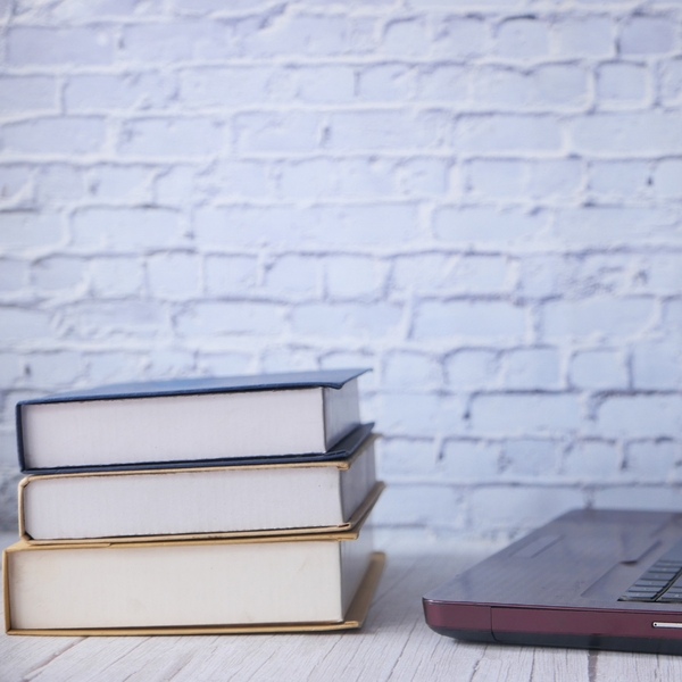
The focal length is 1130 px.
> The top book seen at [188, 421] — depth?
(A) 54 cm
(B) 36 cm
A
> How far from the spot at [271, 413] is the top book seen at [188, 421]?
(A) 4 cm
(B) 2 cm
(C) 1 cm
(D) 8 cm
A
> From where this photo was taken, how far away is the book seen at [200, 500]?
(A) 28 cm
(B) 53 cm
B
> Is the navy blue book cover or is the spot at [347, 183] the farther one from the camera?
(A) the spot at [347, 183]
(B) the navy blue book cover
A
